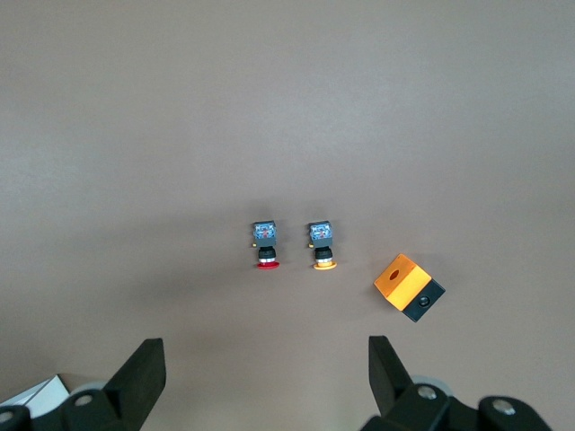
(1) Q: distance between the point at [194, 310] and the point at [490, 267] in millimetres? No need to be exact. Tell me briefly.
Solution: approx 530 millimeters
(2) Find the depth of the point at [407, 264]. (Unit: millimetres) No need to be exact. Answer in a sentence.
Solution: Its depth is about 559 millimeters.
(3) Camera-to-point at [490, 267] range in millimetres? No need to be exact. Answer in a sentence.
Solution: The point at [490, 267] sits about 615 millimeters away.
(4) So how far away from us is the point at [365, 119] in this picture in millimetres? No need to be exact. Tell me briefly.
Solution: Around 567 millimeters.
